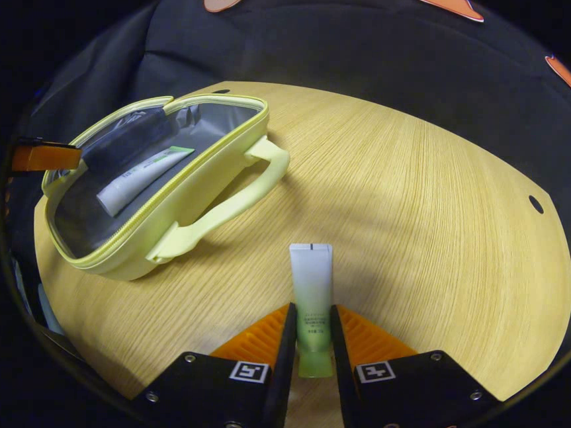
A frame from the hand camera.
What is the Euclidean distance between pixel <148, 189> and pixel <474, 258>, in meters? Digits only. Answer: 0.391
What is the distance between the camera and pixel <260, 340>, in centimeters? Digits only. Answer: 9.5
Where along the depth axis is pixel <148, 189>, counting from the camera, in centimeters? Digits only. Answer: 22.3
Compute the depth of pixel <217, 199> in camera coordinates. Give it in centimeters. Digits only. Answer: 21.9
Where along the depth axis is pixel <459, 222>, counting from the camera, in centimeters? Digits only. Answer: 19.2
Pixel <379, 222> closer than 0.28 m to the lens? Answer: yep
